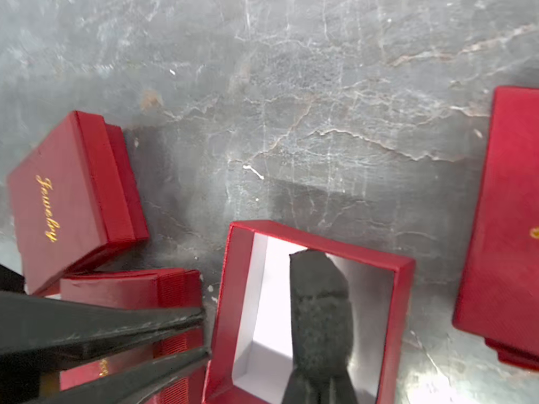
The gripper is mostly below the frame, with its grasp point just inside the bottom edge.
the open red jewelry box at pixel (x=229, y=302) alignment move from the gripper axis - Left by 4.3cm; down by 3.9cm.
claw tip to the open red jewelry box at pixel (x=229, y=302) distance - 8.8cm.
